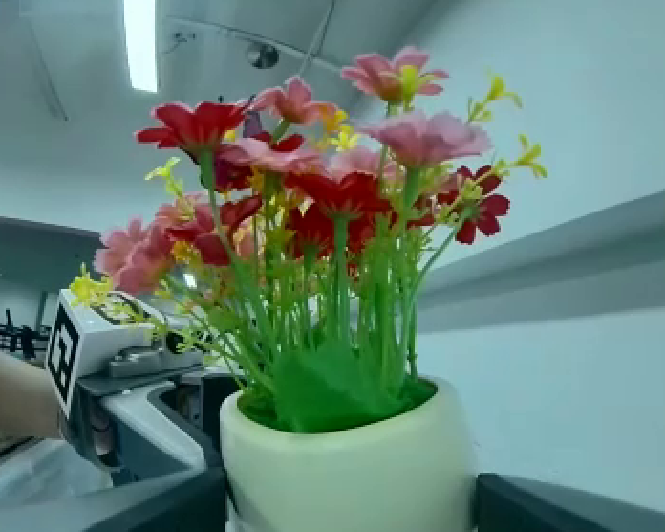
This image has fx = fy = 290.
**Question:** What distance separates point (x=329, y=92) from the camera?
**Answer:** Approx. 2116 millimeters

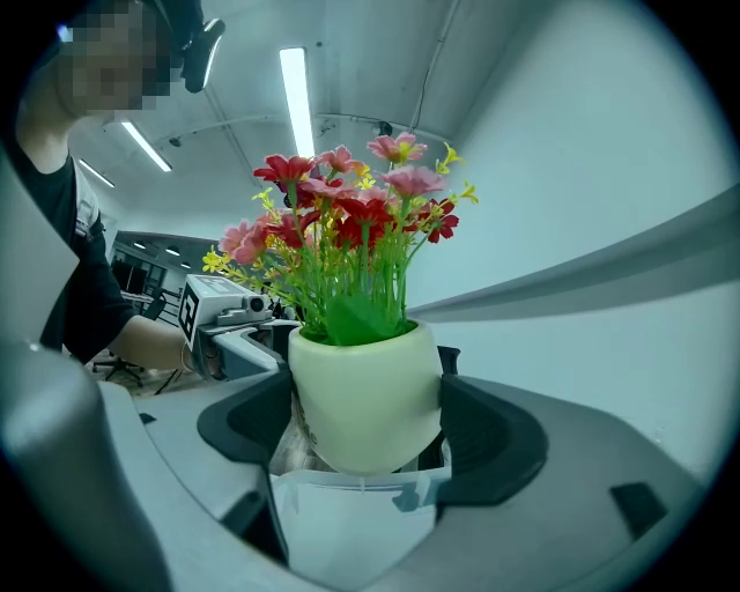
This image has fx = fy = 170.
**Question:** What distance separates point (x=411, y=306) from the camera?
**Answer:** Approx. 1988 millimeters

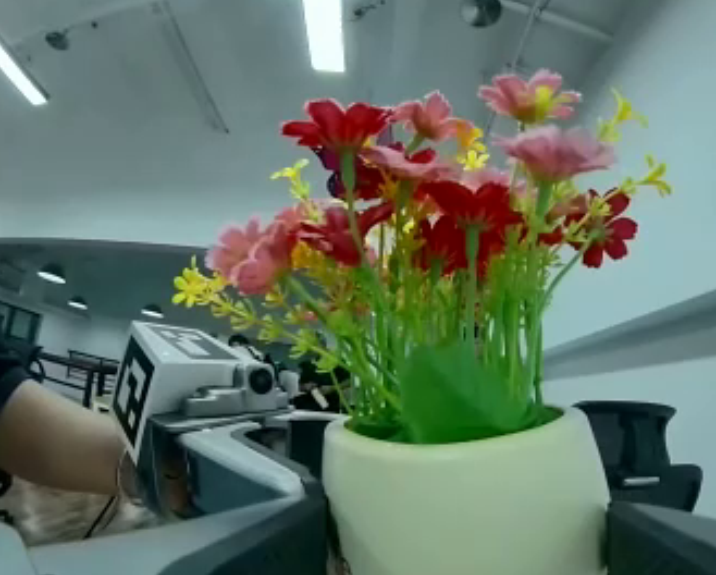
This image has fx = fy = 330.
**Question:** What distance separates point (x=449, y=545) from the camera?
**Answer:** Approx. 57 millimeters

